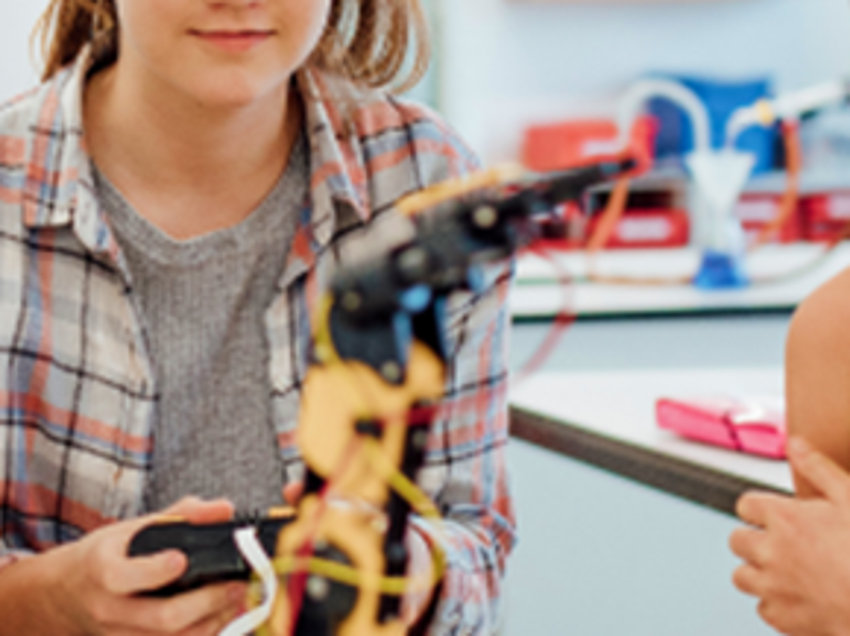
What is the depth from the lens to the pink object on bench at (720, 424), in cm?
225.7
